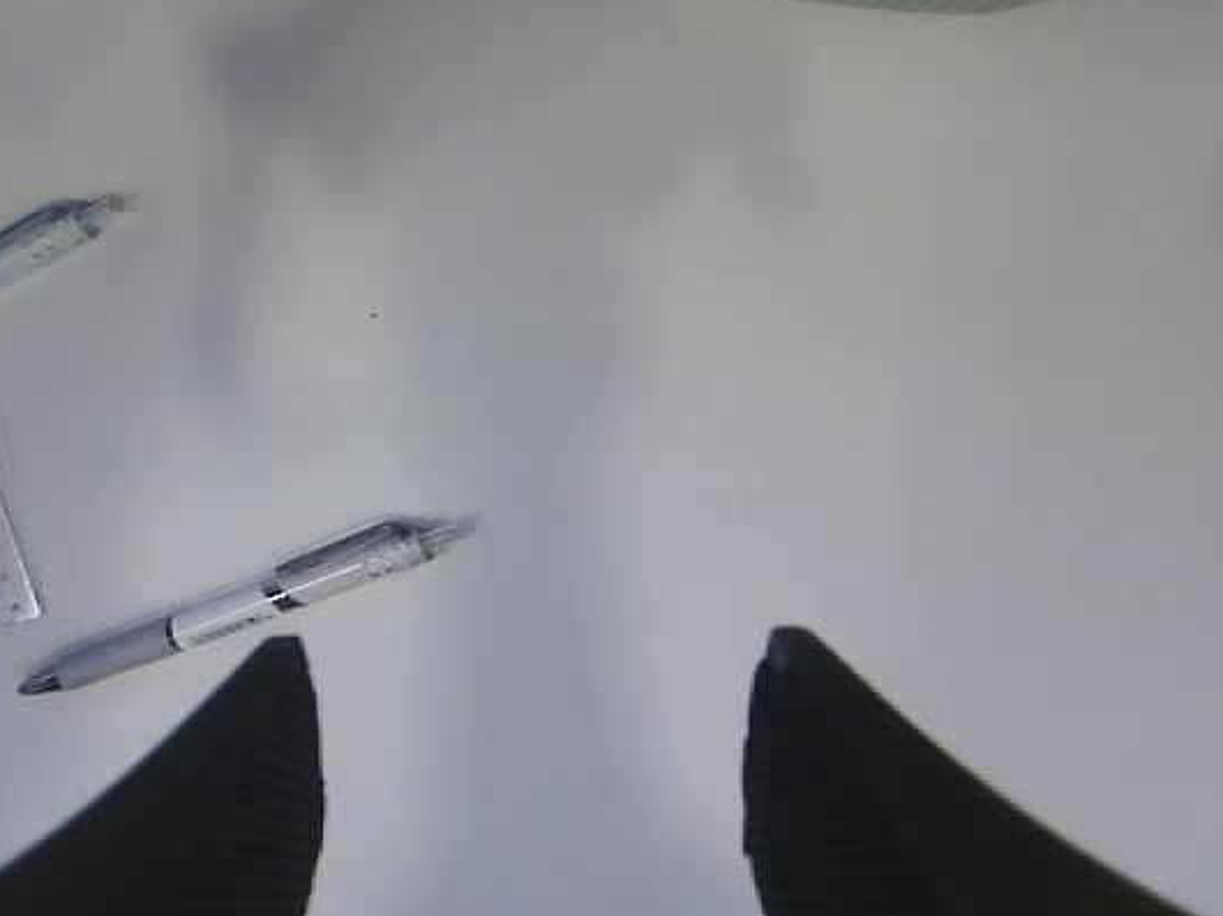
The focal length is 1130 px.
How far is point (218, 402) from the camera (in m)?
0.36
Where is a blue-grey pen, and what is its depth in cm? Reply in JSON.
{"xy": [384, 550], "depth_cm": 34.4}
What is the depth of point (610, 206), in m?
0.34
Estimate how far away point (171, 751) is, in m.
0.09
